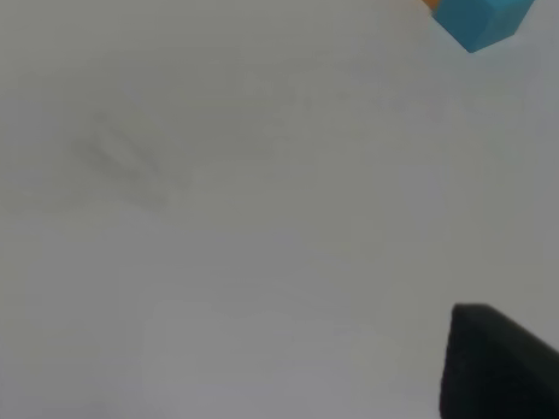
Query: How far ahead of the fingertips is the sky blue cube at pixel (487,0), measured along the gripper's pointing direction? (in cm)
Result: 34.1
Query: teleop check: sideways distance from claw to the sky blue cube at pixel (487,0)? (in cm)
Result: 17.0 to the right
